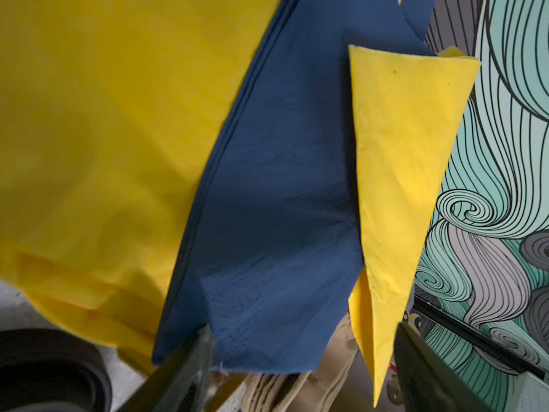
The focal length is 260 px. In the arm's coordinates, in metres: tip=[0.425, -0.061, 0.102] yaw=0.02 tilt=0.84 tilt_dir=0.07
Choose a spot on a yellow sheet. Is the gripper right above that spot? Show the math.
Yellow sheet: pixel (410, 91)
Spot straight below the gripper: (257, 300)
Gap right in the picture ≈ 0.118 m
Gap up in the picture ≈ 0.072 m
Picture right, in the arm's axes = (cos(yaw), sin(yaw)) = (cos(0.02), sin(0.02)) = (1.000, 0.020)
Picture up, in the arm's axes = (-sin(yaw), cos(yaw)) = (-0.020, 1.000)
Move = gap right × picture right + gap up × picture up = 0.118 × (1.000, 0.020) + 0.072 × (-0.020, 1.000) = (0.117, 0.074) m
Goal = tip + move = (0.425, -0.061) + (0.117, 0.074) = (0.542, 0.013) m
Distance to move = √(0.117² + 0.074²) = 0.138 m
Lined up (within 0.02 m)? 0.138 ≥ 0.02, so no
